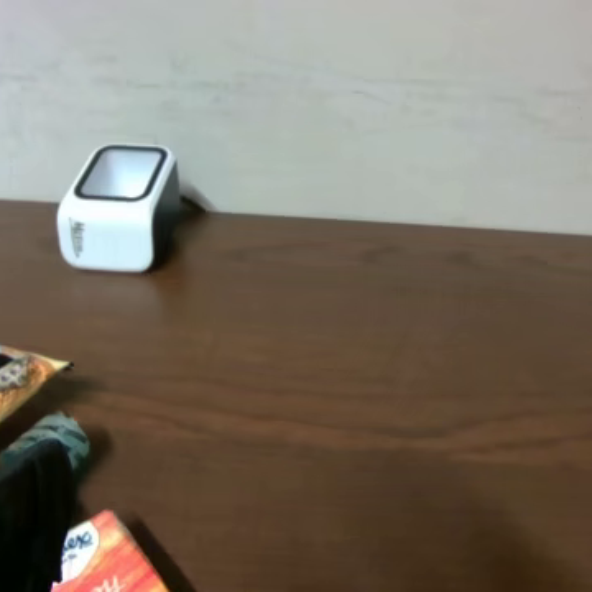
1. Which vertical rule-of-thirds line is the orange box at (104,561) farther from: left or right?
Right
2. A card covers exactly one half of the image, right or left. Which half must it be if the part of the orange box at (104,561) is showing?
Right
